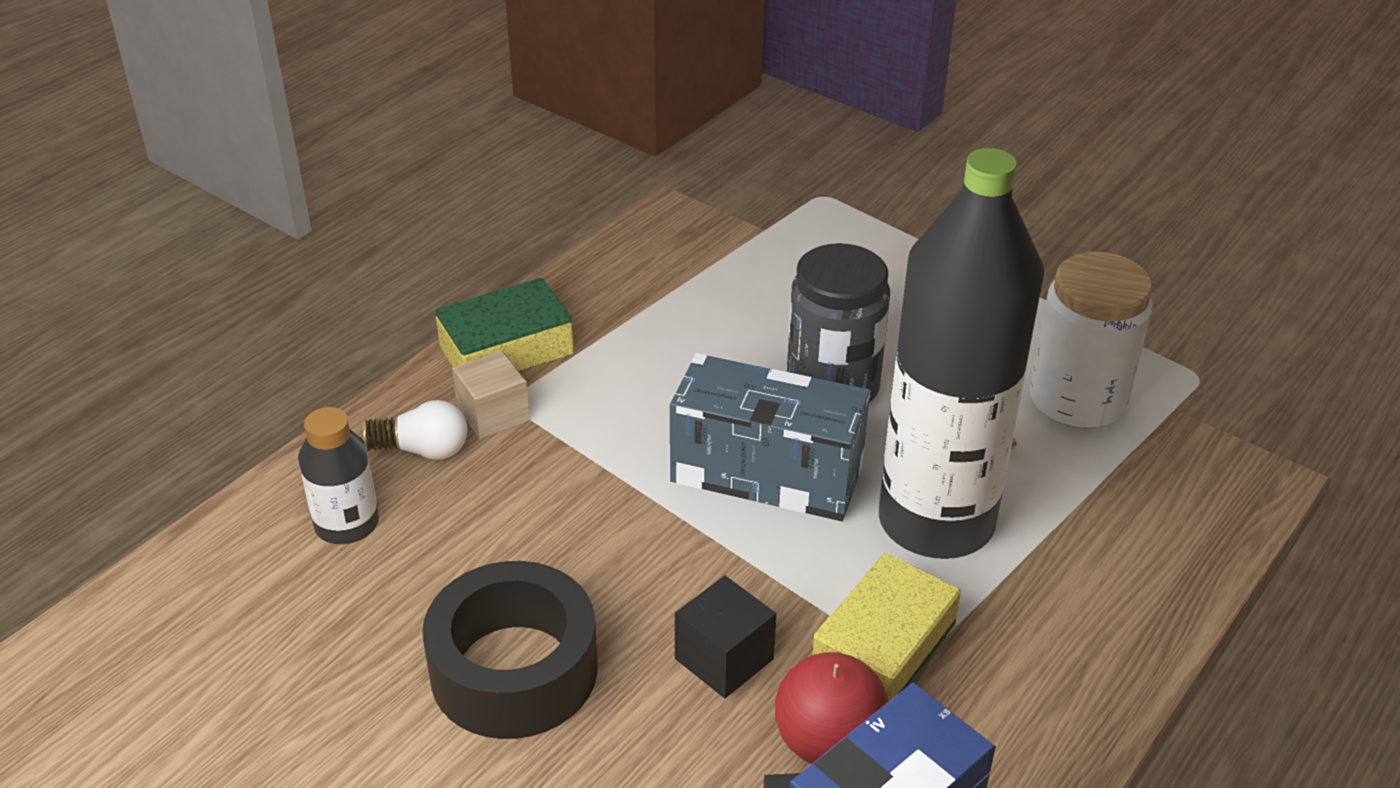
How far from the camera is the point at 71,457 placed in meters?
2.31

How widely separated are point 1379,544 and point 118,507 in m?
1.81

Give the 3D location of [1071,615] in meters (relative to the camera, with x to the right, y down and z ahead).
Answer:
(0.261, 0.156, 1.080)

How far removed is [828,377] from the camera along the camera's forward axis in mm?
1209

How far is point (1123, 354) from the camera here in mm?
1174

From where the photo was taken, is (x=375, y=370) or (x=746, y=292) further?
(x=375, y=370)

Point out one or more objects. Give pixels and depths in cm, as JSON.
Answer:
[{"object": "sponge", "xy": [507, 326], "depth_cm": 125.6}, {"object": "cube", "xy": [491, 394], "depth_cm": 119.1}]

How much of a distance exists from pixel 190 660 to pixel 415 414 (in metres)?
0.25

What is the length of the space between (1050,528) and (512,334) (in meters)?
0.45

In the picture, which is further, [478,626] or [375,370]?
[375,370]

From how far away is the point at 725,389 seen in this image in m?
1.14

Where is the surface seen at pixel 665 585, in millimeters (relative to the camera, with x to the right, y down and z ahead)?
(-25, 137, 1099)

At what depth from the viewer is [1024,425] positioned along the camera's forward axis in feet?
4.03

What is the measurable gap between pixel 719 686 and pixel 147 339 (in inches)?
70.22

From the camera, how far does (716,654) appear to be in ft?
3.29

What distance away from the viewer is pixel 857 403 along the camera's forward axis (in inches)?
44.35

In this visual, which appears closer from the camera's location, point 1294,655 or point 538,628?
point 538,628

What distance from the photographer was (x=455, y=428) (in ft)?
3.84
